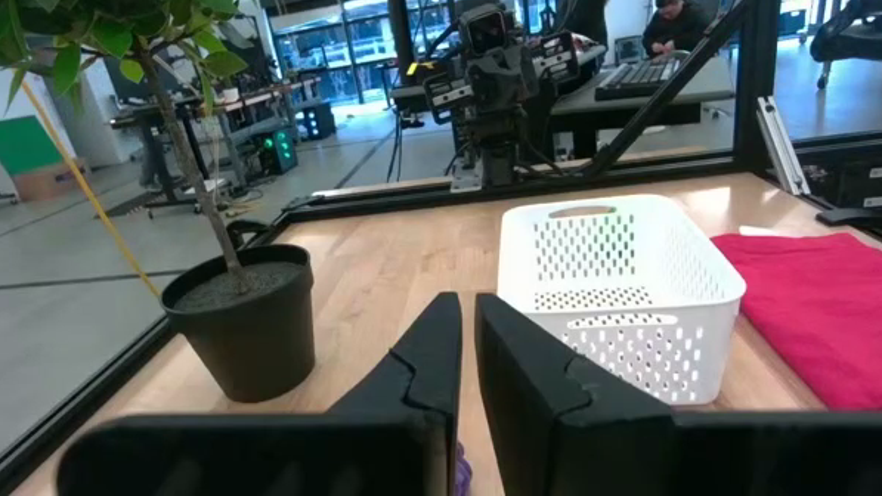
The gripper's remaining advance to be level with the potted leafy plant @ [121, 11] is 191 mm.
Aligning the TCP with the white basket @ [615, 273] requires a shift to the right.
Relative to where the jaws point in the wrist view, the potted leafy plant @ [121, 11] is 83 mm up.
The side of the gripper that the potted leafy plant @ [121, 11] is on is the left.
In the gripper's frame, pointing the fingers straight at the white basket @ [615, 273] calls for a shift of 171 mm right and 137 mm down.
